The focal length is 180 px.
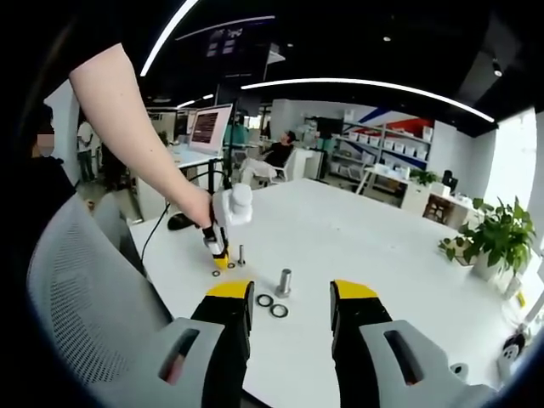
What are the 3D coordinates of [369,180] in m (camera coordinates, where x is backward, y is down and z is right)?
(-4.222, -0.567, 2.202)

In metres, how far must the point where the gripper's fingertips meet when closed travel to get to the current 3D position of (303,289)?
0.268

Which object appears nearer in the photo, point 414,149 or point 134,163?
point 134,163

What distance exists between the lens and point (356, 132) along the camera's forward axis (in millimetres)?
4825

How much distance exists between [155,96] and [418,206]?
656.6cm

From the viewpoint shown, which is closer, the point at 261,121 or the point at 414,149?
the point at 414,149

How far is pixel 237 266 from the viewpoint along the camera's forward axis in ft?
1.315

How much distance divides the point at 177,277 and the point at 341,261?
1.392 ft

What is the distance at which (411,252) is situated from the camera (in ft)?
1.726

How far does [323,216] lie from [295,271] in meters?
0.377

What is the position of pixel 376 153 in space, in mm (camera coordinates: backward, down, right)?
(-4544, -1421, 2692)

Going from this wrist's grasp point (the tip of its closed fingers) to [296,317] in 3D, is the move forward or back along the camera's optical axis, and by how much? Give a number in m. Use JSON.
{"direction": "forward", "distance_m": 0.159}

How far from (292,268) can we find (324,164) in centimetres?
405.7

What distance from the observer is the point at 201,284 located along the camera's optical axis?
326mm

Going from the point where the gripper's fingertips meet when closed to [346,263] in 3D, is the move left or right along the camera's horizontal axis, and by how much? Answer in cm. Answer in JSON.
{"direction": "right", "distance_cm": 16.4}

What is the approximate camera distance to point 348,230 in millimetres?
649

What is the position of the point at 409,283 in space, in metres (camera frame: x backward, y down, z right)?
(-0.376, 0.227, 0.354)

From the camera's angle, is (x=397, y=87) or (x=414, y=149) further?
(x=414, y=149)

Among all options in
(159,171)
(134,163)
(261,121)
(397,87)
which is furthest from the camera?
(261,121)

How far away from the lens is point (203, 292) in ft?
1.004

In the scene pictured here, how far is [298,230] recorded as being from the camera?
0.604 meters

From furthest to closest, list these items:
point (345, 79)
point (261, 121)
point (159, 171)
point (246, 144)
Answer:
point (261, 121)
point (345, 79)
point (246, 144)
point (159, 171)

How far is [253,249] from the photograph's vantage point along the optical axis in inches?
18.65

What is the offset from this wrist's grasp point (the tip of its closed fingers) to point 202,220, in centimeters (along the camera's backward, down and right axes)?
(-17.3, -2.3, -15.7)

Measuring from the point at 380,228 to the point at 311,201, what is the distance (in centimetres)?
37.0

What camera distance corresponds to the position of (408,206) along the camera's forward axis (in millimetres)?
2411

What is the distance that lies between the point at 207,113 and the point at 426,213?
143.38 inches
